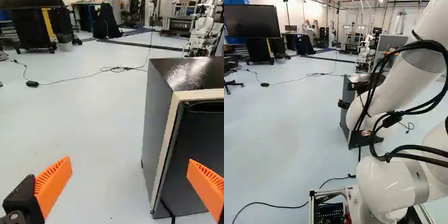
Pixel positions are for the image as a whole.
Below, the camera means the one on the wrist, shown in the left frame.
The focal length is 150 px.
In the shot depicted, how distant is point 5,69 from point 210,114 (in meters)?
3.779

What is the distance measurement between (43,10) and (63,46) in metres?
0.790

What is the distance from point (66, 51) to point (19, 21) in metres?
1.068

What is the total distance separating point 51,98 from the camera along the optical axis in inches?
83.57

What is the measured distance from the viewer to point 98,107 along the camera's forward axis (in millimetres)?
1859

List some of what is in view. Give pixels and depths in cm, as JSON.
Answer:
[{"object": "pale strip", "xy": [166, 145], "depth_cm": 49.7}]

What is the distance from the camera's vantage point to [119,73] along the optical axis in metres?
2.790

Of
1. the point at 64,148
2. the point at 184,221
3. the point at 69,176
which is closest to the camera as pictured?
the point at 69,176

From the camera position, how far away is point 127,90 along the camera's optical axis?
2201 millimetres

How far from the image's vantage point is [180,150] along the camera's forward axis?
17.39 inches

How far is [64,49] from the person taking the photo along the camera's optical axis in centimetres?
420.8

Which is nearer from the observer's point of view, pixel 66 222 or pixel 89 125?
pixel 66 222

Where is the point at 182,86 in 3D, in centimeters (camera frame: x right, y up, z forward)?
(22.4, 8.2, 45.3)

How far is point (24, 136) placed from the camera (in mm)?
1495

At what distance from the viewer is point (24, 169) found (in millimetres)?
1161

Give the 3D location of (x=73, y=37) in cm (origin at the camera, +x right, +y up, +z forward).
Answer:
(-102.2, 205.4, 450.5)

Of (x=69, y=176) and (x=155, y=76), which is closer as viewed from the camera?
(x=69, y=176)

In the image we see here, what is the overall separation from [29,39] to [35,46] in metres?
0.177
